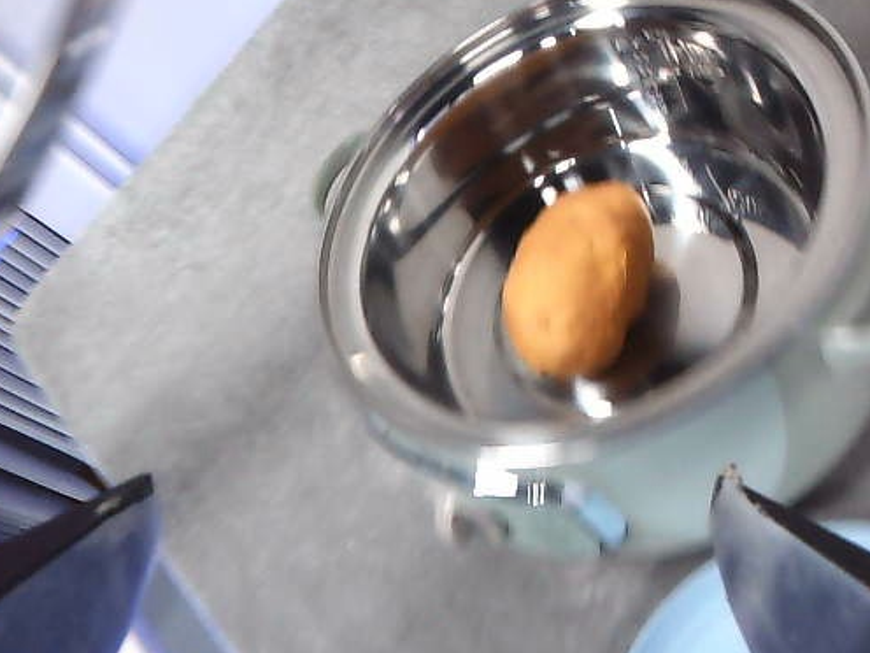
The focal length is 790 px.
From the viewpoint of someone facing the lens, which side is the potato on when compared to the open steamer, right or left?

right

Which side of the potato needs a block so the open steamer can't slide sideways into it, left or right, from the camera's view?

right

